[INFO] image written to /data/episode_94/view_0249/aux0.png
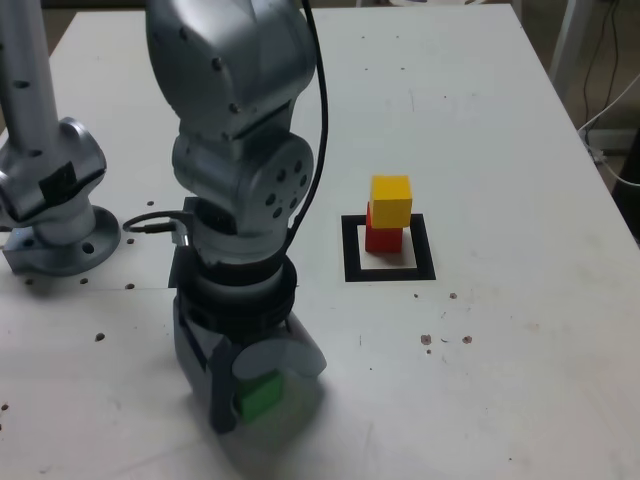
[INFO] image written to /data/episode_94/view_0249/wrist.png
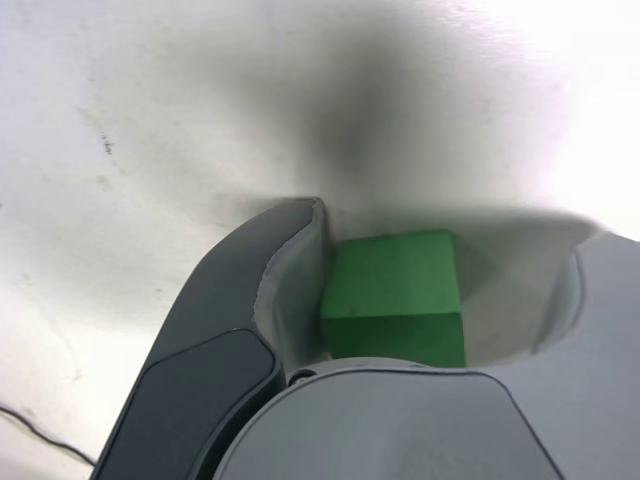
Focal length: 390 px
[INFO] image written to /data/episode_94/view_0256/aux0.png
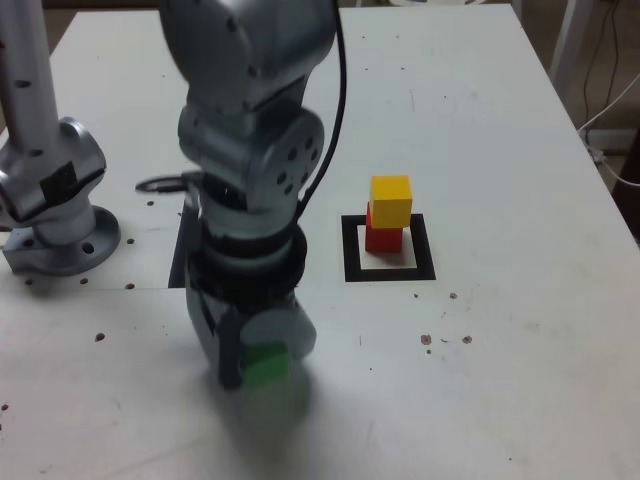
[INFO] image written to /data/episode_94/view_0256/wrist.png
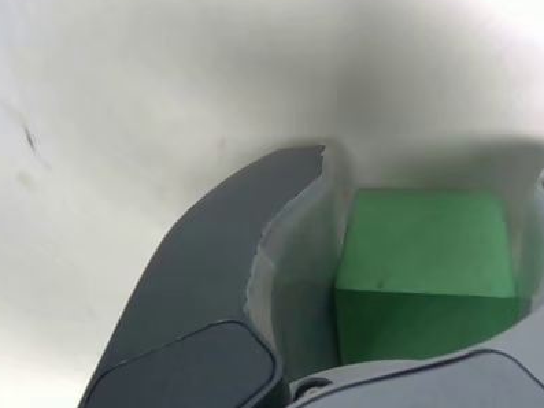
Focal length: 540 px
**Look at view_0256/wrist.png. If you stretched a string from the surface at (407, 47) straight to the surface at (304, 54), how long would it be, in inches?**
Approximately 1.1 in

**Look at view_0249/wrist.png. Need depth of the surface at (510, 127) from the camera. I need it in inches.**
Approximately 4.4 in

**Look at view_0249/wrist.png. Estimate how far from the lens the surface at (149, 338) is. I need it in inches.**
Approximately 8.1 in

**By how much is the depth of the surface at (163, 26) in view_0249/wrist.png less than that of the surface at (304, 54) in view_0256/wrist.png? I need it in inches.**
1.2 in

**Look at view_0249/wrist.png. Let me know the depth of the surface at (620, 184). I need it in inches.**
Approximately 4.5 in

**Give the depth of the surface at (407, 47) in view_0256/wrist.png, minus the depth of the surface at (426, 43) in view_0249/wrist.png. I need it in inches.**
1.3 in

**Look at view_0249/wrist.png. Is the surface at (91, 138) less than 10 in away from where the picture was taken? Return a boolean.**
True

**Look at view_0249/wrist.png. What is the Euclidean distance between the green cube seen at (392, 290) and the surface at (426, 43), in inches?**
Approximately 2.7 in

